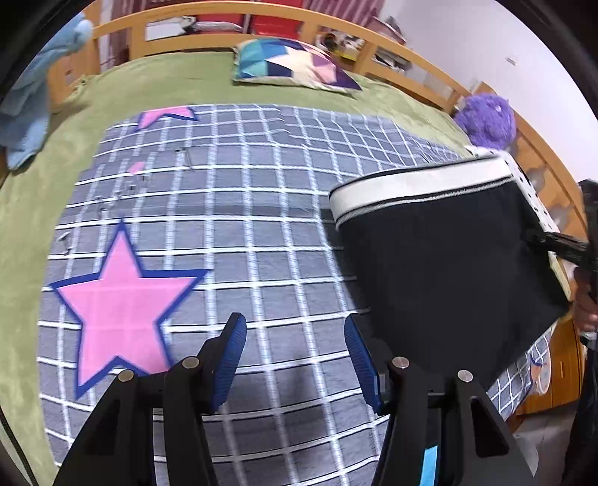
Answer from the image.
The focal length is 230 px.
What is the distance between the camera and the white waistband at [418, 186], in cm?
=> Estimated at 20.9 cm.
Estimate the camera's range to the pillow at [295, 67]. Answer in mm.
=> It's about 452 mm away.
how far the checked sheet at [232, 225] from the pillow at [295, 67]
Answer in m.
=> Around 0.523 m.
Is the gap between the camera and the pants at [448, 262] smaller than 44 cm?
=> Yes
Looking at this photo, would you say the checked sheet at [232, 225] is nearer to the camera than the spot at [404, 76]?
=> Yes
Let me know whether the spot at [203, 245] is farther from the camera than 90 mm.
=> Yes
